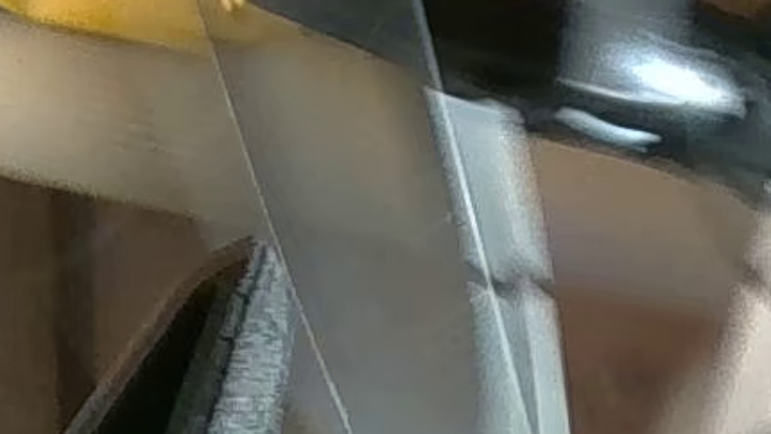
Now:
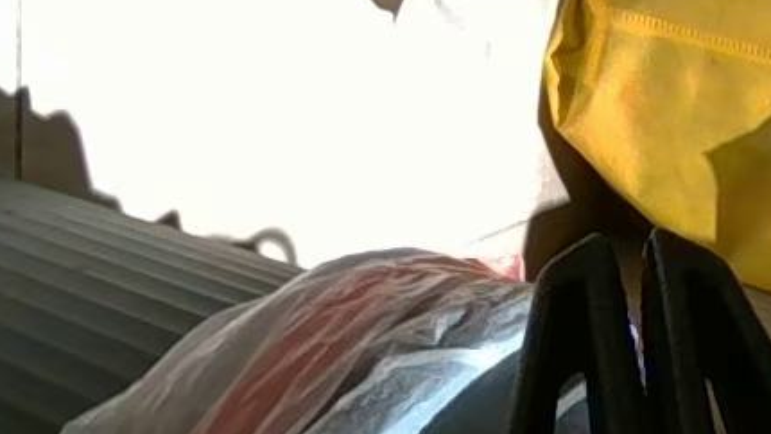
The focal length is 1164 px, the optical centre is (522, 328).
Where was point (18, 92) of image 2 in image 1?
out of view
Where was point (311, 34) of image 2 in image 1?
out of view
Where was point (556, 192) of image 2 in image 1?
out of view
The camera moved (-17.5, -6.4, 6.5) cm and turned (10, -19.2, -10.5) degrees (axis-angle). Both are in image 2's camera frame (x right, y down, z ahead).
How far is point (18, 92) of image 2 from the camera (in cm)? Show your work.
In image 1: out of view, so can't triangulate
Depth by eye ~ 46.6 cm
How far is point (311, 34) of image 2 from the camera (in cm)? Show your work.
In image 1: out of view, so can't triangulate
Depth by eye ~ 60.3 cm
